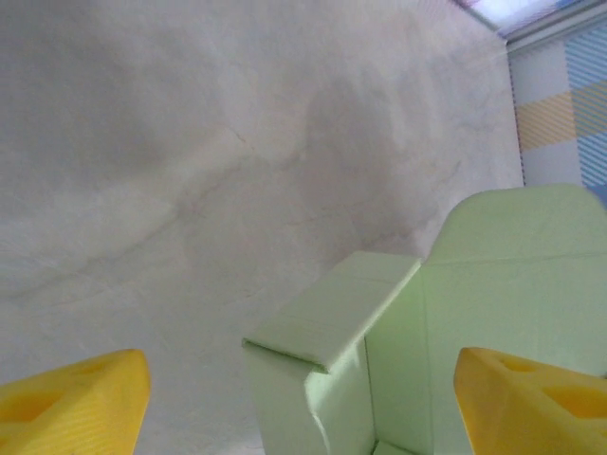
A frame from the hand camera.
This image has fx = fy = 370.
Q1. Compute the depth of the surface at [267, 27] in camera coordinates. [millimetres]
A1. 305 millimetres.

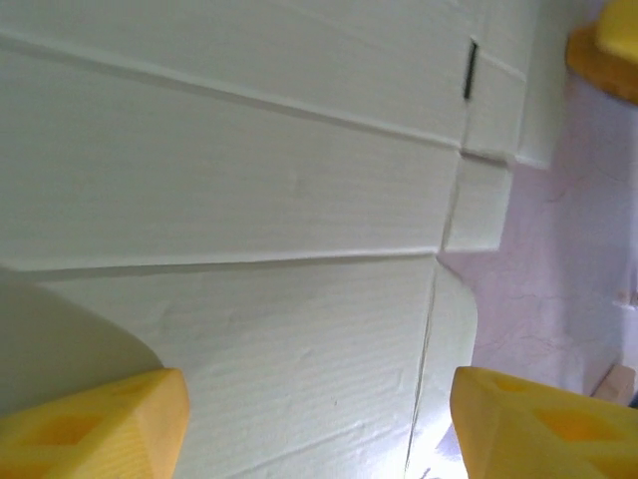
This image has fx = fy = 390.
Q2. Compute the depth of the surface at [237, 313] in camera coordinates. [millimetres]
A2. 100 millimetres.

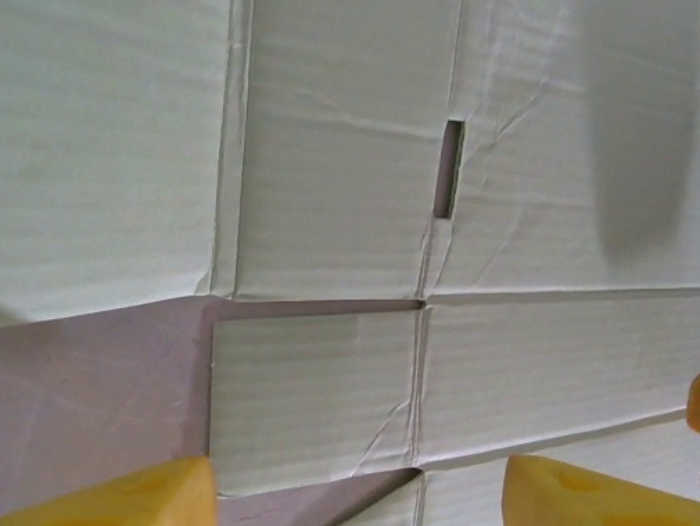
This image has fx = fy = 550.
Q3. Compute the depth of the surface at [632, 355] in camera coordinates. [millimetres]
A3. 155 millimetres.

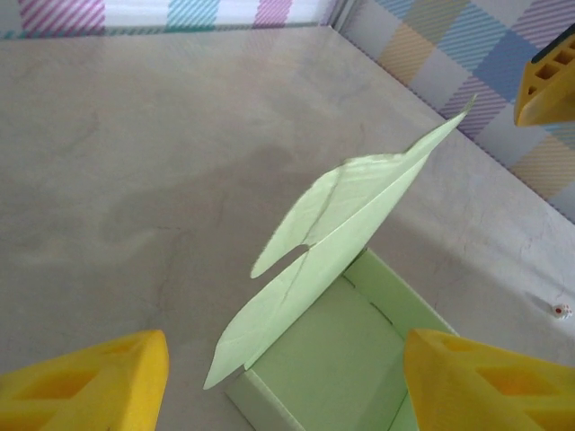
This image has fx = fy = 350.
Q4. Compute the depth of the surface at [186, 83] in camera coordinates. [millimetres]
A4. 408 millimetres.

